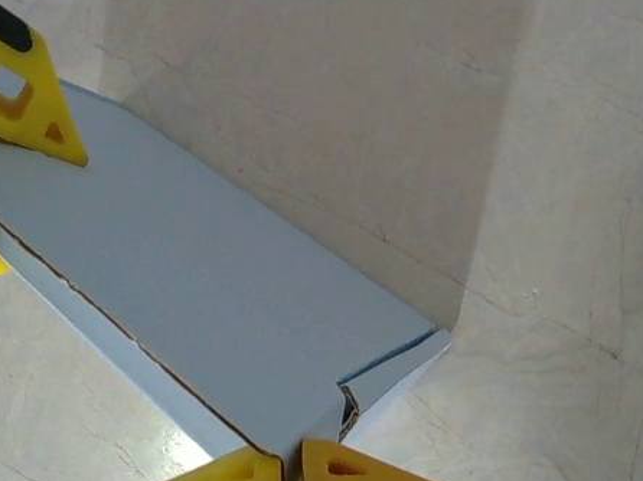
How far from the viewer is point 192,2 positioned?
288 mm

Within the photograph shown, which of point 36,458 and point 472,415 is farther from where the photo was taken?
point 36,458

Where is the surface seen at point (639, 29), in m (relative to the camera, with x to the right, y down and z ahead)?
(0.121, -0.080, 0.225)

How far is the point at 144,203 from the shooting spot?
0.502ft

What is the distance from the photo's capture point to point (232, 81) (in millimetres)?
275

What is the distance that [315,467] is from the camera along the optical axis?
0.078m

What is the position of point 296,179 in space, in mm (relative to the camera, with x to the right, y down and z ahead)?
(-12, -28, 259)

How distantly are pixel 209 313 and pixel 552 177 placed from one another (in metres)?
0.165

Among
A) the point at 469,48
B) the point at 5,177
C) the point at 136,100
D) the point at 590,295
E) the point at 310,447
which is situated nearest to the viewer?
the point at 310,447

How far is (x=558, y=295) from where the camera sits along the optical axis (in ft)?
0.725

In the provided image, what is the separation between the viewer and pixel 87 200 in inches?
5.35

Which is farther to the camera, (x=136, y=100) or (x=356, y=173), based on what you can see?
(x=136, y=100)

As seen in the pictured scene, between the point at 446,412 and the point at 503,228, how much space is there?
7.7 centimetres

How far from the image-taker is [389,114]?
25.0 centimetres

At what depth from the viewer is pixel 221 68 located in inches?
10.92

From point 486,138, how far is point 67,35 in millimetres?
234

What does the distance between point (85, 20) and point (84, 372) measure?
191 mm
